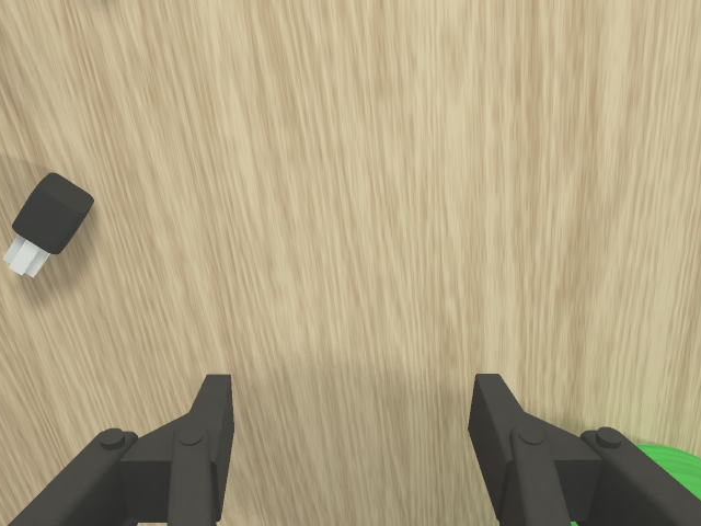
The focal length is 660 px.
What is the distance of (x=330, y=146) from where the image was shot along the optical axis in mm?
215

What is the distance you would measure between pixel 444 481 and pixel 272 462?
0.244 feet

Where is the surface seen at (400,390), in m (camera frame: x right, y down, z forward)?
(0.020, 0.050, 0.263)

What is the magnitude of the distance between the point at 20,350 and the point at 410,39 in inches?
7.30

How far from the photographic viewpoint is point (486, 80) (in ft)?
0.676

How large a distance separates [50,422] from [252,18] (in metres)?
0.184

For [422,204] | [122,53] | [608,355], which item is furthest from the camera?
[608,355]

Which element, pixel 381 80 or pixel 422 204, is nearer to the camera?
pixel 381 80

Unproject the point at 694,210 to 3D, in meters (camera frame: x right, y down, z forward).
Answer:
(0.115, -0.017, 0.228)

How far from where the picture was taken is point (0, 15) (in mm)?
193

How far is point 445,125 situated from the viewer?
21.2 cm

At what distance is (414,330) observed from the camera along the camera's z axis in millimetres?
250

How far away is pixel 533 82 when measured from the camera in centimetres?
20.7

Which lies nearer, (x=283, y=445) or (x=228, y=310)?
(x=228, y=310)

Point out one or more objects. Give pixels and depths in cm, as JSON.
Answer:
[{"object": "plug", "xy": [46, 223], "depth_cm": 21.0}]

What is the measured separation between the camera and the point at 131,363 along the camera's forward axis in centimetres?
25.5

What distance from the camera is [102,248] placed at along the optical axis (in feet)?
0.758

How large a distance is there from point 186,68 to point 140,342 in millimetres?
107
